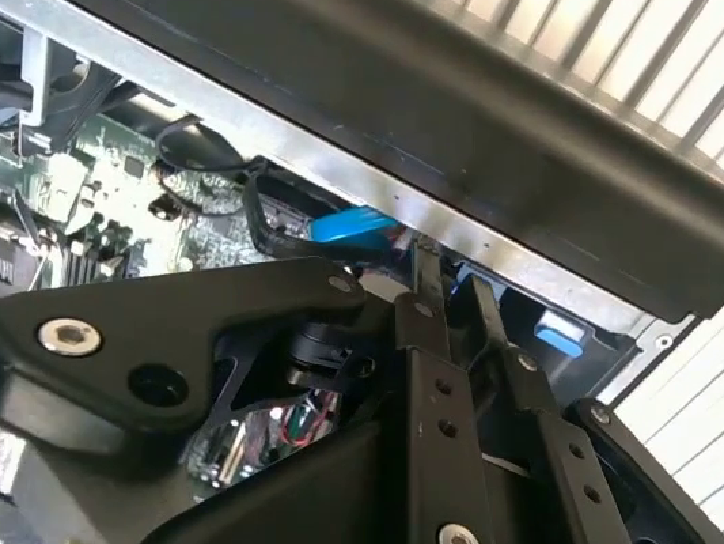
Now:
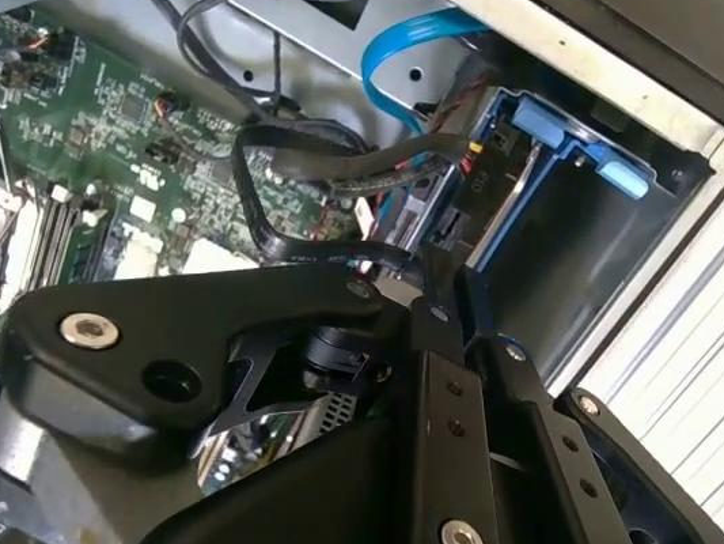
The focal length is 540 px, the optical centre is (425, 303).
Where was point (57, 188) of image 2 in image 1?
[75, 243]
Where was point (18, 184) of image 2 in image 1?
[41, 233]
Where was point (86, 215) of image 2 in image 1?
[103, 267]
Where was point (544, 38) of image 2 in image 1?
[469, 241]
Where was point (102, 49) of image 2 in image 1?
[102, 115]
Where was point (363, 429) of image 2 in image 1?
on the gripper
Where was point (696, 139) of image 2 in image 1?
[622, 324]
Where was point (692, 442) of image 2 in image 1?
[682, 459]
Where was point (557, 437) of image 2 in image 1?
on the gripper
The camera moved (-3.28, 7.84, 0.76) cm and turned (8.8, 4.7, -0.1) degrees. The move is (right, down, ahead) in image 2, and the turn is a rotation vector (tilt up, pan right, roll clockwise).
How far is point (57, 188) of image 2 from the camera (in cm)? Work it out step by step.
In image 1: (75, 243)
Lens distortion: small
Corrected for the turn = (75, 243) rotated by (-8.8, -4.7, 0.1) degrees = (11, 324)
Shift in y = 324 - 188 = 136 px
Pixels from centre = 324 - 303 = 21 px
Depth = (focal length × move down - pixels from centre × move ahead) / shift = (540 × 7.84 - 21 × 0.76) / 136 = (4233.6 - 15.96) / 136 = 4217.64 / 136 = 31.0 cm
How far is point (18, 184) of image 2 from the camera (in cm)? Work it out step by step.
In image 1: (41, 233)
Lens distortion: small
Corrected for the turn = (41, 233) rotated by (-8.8, -4.7, 0.1) degrees = (-26, 314)
Shift in y = 314 - 184 = 130 px
Pixels from centre = 314 - 303 = 11 px
Depth = (focal length × move down - pixels from centre × move ahead) / shift = (540 × 7.84 - 11 × 0.76) / 130 = (4233.6 - 8.36) / 130 = 4225.24 / 130 = 32.5 cm
